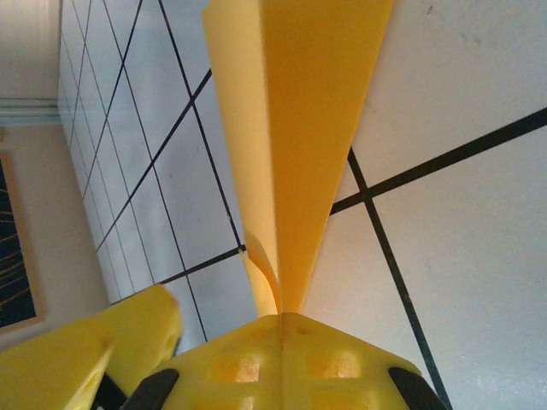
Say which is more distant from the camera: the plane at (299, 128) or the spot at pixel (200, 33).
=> spot at pixel (200, 33)
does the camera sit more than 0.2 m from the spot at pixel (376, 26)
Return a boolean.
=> false
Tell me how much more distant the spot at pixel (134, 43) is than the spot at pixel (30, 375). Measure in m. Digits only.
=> 0.177
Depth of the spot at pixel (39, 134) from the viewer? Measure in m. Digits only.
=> 0.679
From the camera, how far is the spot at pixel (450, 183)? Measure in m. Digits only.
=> 0.100
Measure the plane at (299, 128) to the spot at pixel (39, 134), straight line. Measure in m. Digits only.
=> 0.738
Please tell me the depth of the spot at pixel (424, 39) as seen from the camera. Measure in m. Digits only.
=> 0.098
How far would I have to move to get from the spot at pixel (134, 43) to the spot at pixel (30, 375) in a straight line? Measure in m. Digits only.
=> 0.260
